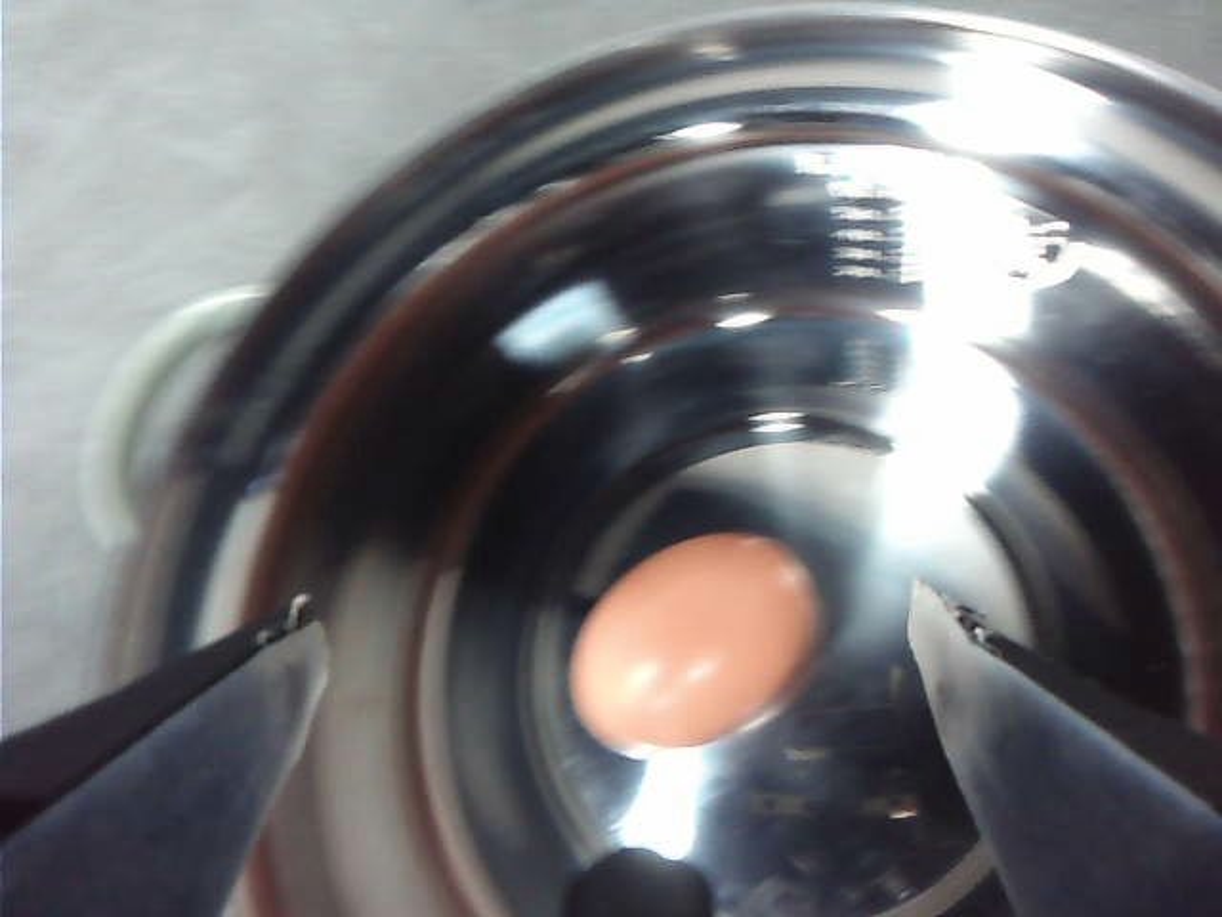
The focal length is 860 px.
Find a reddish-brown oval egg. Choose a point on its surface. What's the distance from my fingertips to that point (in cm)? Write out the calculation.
Where the fingertips would meet: pixel (625, 622), depth ≈ 13.4 cm
Reddish-brown oval egg: pixel (697, 644), depth ≈ 18.5 cm
Forward = object depth - fingertip depth = 18.5 - 13.4 = 5.1 cm
Right of the fingertips ≈ 1.6 cm
Down from the fingertips ≈ 1.5 cm
Distance = √(forward² + right² + down²) = √(5.1² + 1.6² + 1.5²) = 5.6 cm
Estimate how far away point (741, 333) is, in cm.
23.7
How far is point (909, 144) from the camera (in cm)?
17.4
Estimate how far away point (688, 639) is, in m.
0.186
